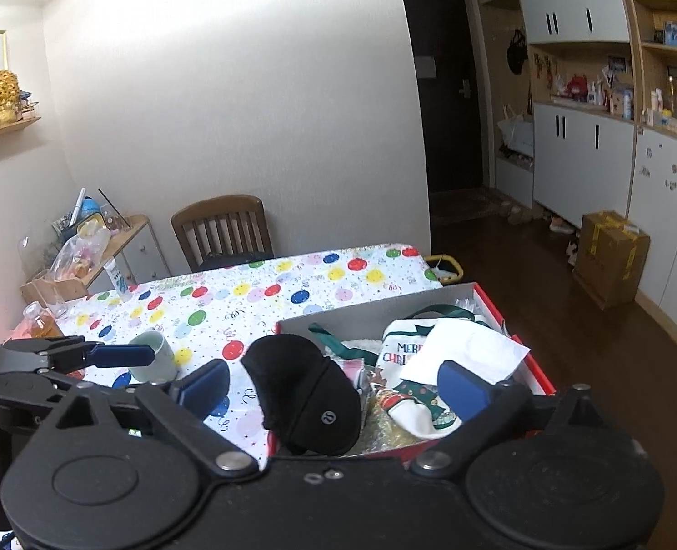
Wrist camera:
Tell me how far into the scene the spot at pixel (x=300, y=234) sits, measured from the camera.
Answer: Roughly 1.54 m.
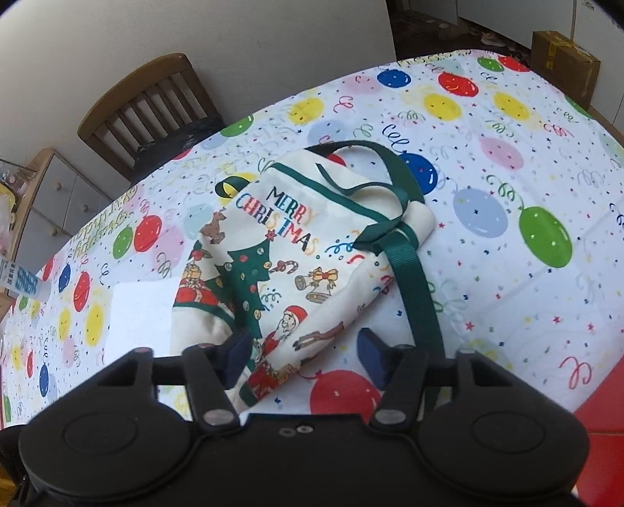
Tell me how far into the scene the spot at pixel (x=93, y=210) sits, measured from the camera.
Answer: Roughly 0.82 m.
